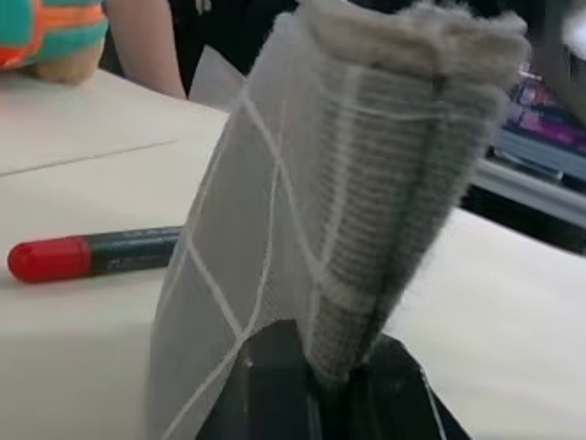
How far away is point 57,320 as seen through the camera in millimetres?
258

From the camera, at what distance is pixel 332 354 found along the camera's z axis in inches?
2.78

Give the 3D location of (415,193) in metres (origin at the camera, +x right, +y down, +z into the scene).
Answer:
(0.011, -0.002, 0.065)

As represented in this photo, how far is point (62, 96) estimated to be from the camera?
2.014ft

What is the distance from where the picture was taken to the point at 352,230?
6.7 cm

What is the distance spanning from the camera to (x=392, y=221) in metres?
0.066

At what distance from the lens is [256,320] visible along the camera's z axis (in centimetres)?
10.3

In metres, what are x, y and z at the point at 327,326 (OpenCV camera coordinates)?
(0.003, 0.011, 0.070)

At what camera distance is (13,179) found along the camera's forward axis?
380 mm

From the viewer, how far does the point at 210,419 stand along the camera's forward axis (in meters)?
0.065

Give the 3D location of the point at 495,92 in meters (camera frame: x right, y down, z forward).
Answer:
(0.018, -0.011, 0.064)

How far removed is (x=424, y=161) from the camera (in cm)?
6.4
